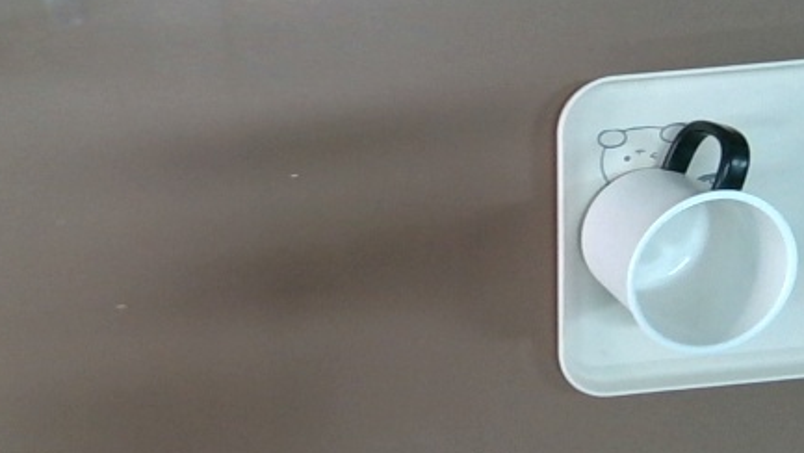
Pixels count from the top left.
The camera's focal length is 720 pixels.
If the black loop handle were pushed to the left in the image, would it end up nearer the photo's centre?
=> yes
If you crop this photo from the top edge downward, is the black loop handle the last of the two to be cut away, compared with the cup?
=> no
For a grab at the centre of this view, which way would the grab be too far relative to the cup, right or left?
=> left
